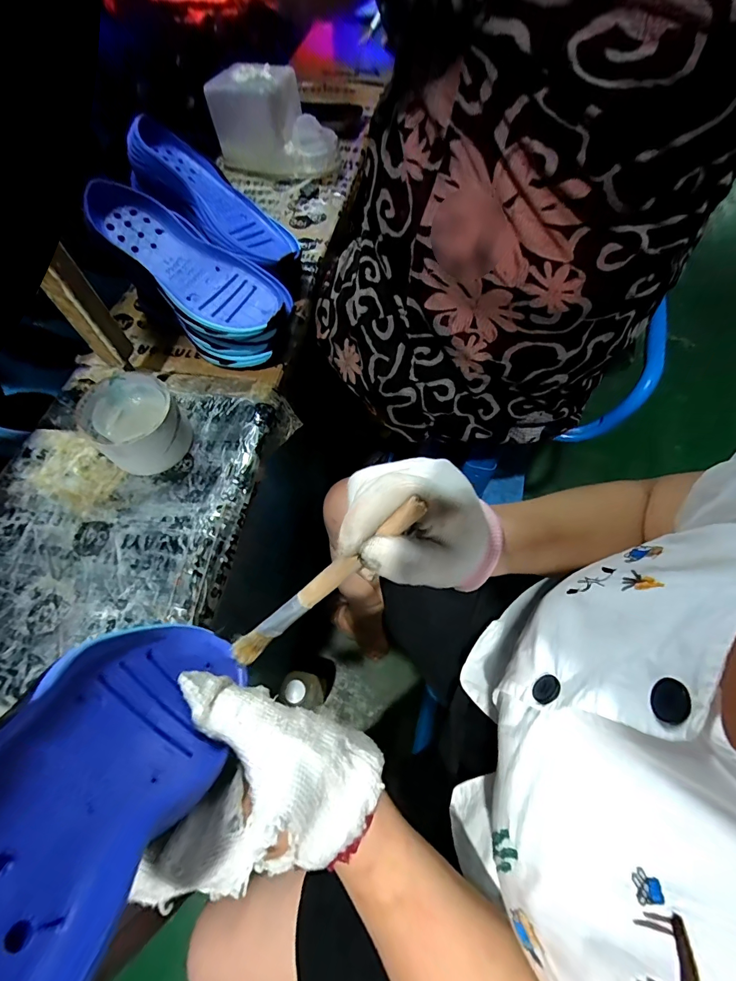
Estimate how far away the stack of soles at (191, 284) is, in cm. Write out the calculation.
Edges: (84, 212), (281, 339)
Physical size ≈ 23.6 cm
Size in pixels = √((281 - 84)² + (339 - 212)²) = 234 px
Focal length ≈ 400 px
Depth = focal length · physical size / size in pixels = 400 · 23.6 / 234 = 40.3 cm
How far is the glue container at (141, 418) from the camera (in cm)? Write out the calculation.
Edges: (102, 380), (170, 469)
Physical size ≈ 10.5 cm
Size in pixels = √((170 - 102)² + (469 - 380)²) = 112 px
Depth = focal length · physical size / size in pixels = 400 · 10.5 / 112 = 37.5 cm
